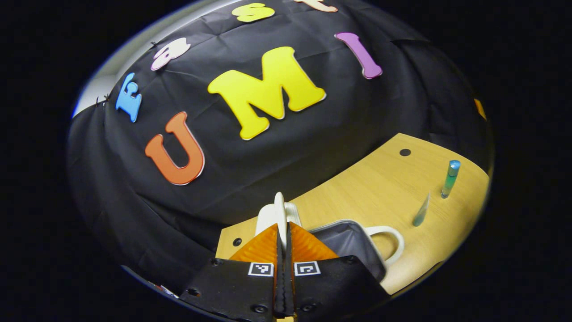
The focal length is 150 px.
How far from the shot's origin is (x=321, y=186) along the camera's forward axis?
568mm

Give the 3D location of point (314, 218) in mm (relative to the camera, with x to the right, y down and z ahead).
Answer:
(101, 219, 449)

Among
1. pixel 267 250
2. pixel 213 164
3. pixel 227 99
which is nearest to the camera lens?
pixel 267 250

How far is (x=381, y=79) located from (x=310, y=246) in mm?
710

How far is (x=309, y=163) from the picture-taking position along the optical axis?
0.516 metres

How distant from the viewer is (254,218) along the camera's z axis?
0.591 meters

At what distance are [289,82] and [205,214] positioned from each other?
712 millimetres

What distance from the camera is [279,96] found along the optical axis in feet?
1.378

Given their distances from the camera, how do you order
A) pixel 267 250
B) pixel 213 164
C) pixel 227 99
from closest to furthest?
pixel 267 250 → pixel 227 99 → pixel 213 164

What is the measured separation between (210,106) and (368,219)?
658 mm

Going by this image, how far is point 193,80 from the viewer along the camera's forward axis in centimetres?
35.9

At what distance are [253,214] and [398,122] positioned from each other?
838mm

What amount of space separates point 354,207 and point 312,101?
1.391ft

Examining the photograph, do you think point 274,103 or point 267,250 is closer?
point 267,250

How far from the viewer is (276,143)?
1.558 ft

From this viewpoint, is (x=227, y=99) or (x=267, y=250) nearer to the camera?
(x=267, y=250)

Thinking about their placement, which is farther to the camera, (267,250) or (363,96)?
(363,96)

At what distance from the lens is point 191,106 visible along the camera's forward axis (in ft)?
1.310

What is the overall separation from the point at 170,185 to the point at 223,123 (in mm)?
408

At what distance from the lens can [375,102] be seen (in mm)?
449

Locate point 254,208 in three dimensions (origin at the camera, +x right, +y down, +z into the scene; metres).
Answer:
(-0.129, 0.221, 0.568)

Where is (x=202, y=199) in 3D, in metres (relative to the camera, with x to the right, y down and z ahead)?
(-0.355, 0.181, 0.518)

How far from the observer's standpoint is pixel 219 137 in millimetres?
448
